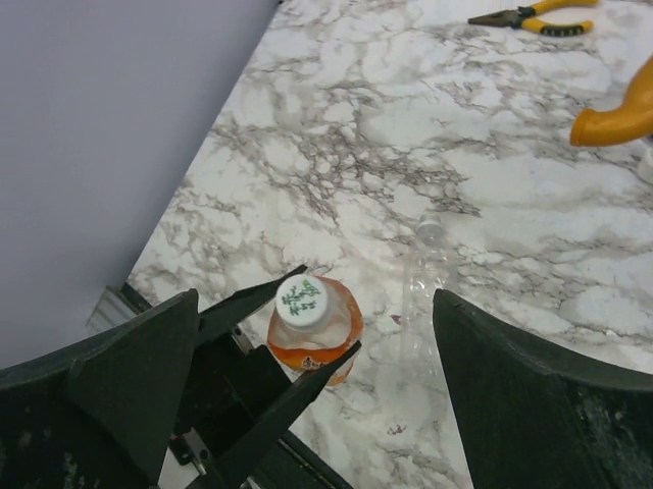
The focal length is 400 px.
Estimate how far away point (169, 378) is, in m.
0.121
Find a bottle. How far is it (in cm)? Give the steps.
Pixel: (430, 269)
Edges: (423, 382), (434, 214)
Span in the image = √((434 - 423)² + (382 - 214)²) = 168 px
Real span ≈ 21.4 cm
Distance = focal length · real span / span in the image = 400 · 21.4 / 168 = 51.0 cm
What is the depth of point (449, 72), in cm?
58.9
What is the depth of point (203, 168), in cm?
77.6
